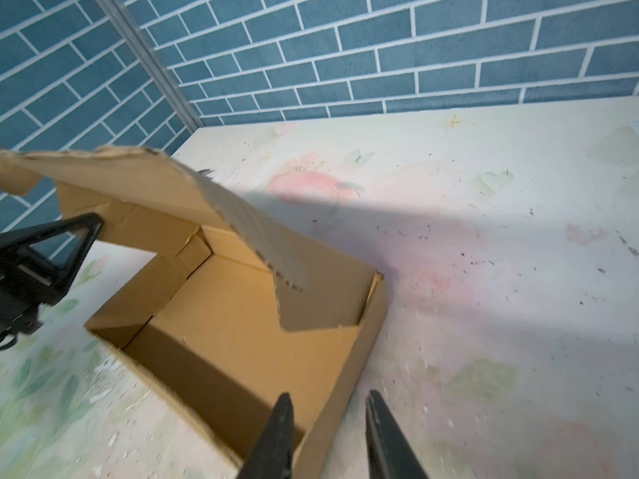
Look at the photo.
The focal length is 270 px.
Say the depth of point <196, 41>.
Somewhere near 24.1 in.
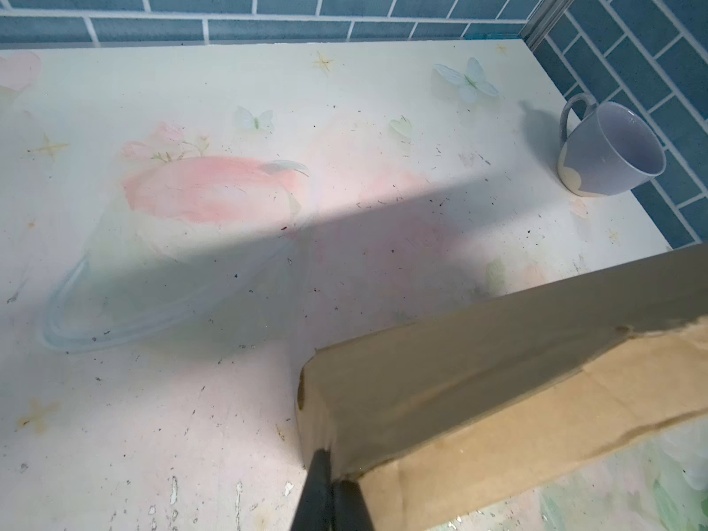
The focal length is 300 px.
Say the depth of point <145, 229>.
Somewhere near 10.2 in.
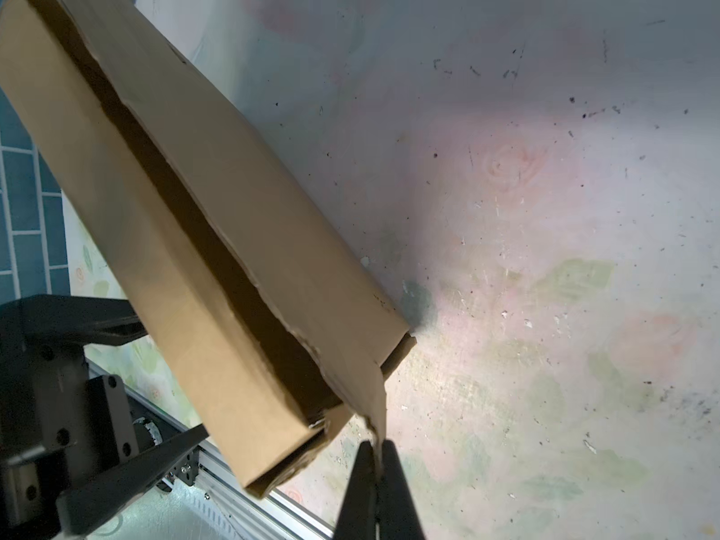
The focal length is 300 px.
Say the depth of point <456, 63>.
Somewhere near 9.3 in.
